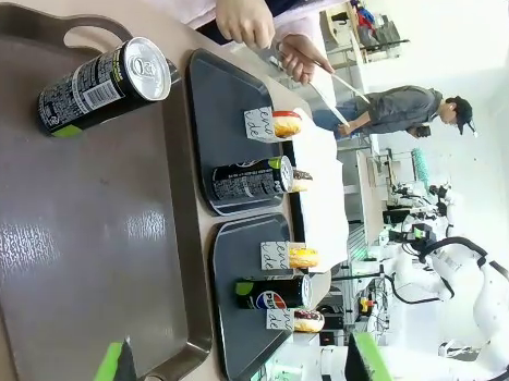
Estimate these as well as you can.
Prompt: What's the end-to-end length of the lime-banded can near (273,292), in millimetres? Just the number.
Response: 118

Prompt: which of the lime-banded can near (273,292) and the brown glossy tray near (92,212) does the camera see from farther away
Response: lime-banded can

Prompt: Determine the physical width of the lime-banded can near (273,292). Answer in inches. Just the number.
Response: 1.9

